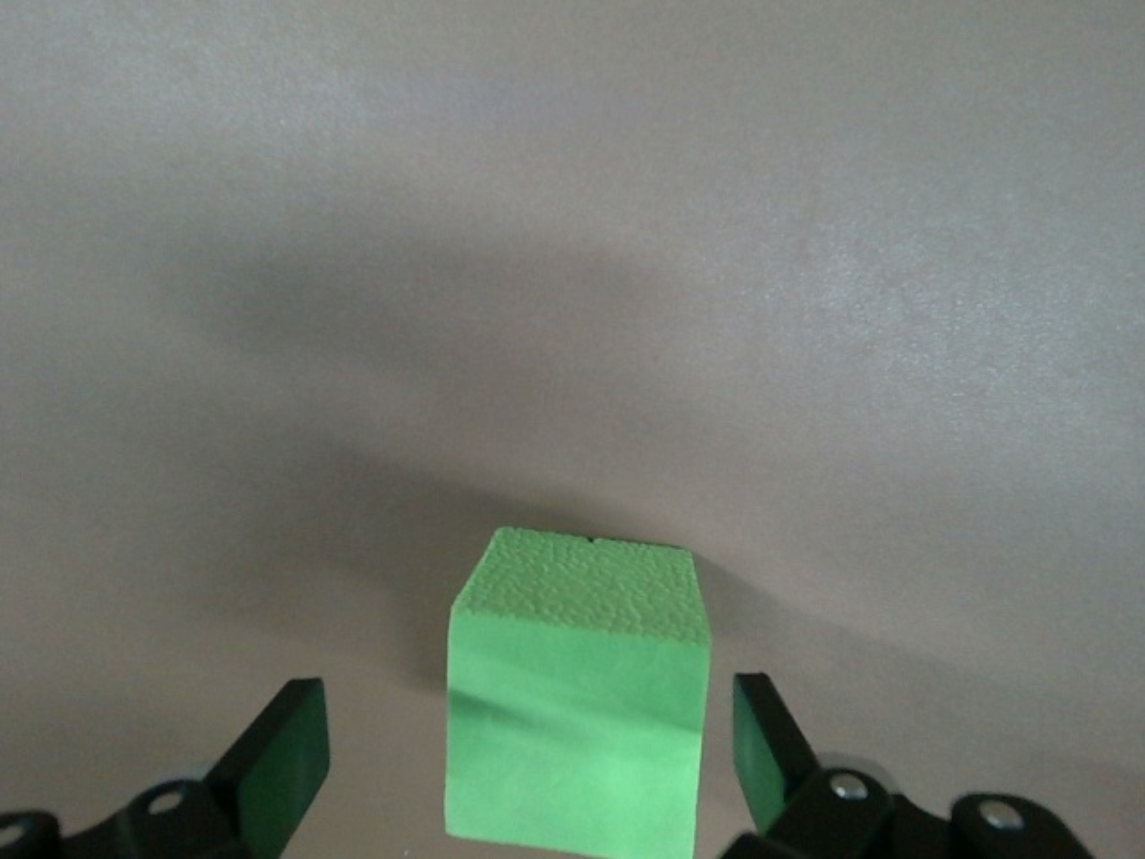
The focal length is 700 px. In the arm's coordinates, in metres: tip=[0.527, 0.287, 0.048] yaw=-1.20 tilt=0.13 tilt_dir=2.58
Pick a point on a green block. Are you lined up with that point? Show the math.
Green block: pixel (578, 636)
Spot straight below the gripper: (530, 684)
Error right in the image ~ 0.012 m
Error up in the image ~ 0.016 m
Image right, in the arm's axes = (cos(yaw), sin(yaw)) = (cos(-1.20), sin(-1.20)) = (0.362, -0.932)
Image up, in the arm's axes = (-sin(yaw), cos(yaw)) = (0.932, 0.362)
Move = error right * image right + error up * image up = 0.012 * (0.362, -0.932) + 0.016 * (0.932, 0.362) = (0.019, -0.005) m
Target = tip + move = (0.527, 0.287) + (0.019, -0.005) = (0.546, 0.282) m
Distance to move = sqrt(0.019**2 + (-0.005)**2) = 0.01965 m
Lined up (within 0.02 m)? 0.01965 < 0.02, so yes
